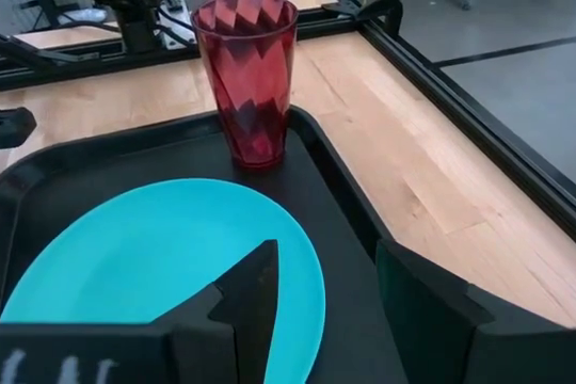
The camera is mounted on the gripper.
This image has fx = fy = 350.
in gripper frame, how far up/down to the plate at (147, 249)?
The gripper should go 0.102 meters down.

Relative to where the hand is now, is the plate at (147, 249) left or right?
Left for the plate at (147, 249).

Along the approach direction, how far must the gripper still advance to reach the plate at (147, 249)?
It's 0.181 meters.

